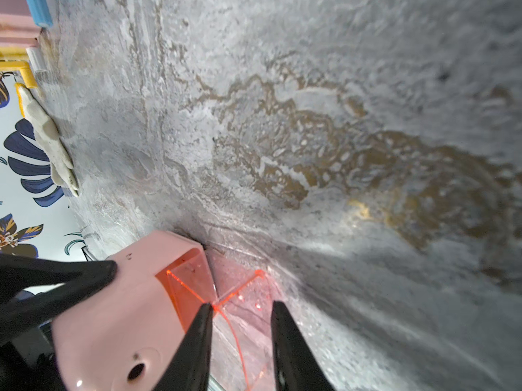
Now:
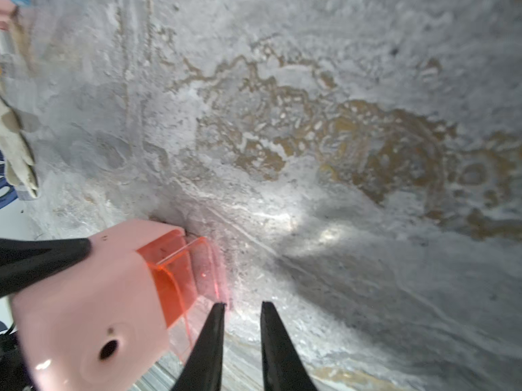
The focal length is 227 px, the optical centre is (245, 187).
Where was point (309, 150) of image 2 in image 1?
[335, 182]
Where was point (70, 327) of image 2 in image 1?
[102, 352]
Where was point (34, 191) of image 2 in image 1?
[76, 192]
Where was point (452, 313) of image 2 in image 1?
[513, 384]
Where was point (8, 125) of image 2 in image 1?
[49, 133]
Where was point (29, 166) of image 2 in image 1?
[69, 169]
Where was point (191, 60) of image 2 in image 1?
[204, 78]
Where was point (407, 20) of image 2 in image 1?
[463, 36]
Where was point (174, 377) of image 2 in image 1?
hidden
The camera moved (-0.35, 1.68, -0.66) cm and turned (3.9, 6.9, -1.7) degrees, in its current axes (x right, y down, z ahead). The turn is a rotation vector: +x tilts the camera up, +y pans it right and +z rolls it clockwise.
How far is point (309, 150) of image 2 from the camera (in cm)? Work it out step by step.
Match in image 1: (335, 182)
Lens distortion: small
Without the rotation = (335, 182) rotated by (-3.9, -6.9, 1.7) degrees = (305, 200)
Disparity in y = 200 − 150 = 50 px
Pixels from centre = 200 − 187 = 13 px
Depth = (focal length × move down − pixels from centre × move ahead) / disparity = (227 × 1.68 − 13 × (-0.66)) / 50 = (381.36 − (-8.58)) / 50 = 389.94 / 50 = 7.8 cm
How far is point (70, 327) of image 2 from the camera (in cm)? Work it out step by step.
Match in image 1: (102, 352)
Lens distortion: small, but non-square pixels can throw off triangulation
Depth ≈ 8.8 cm
